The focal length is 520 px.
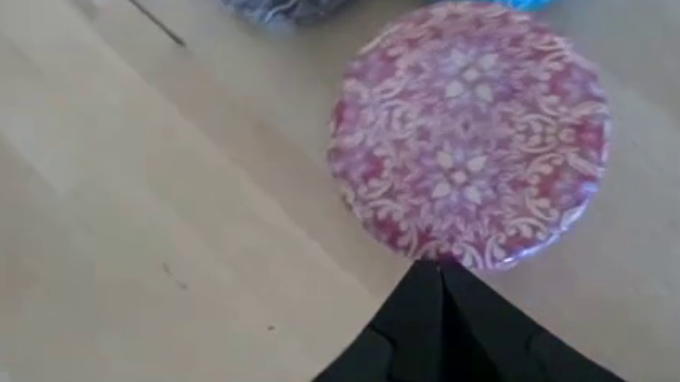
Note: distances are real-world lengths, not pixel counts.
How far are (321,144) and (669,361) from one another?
227mm

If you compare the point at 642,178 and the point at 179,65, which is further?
the point at 179,65

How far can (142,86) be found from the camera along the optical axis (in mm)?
358

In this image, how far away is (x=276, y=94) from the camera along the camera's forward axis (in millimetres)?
333

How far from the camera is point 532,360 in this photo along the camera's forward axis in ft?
0.209

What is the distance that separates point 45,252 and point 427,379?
0.350m

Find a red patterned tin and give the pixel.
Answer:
[471, 126]

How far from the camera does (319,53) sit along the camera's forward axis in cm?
33.1

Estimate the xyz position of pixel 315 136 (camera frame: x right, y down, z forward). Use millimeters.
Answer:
(-14, -33, 320)

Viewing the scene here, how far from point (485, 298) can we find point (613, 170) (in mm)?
76

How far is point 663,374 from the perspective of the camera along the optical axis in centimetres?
12.4

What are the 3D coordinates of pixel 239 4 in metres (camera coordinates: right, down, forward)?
(-0.028, -0.052, 0.151)

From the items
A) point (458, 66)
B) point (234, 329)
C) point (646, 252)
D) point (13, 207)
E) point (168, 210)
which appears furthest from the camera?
point (13, 207)

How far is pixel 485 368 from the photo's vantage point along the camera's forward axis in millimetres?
68

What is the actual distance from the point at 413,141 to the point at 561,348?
0.168 feet

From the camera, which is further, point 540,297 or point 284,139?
point 284,139

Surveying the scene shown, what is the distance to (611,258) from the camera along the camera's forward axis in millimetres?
132

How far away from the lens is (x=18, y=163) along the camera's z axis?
14.56 inches
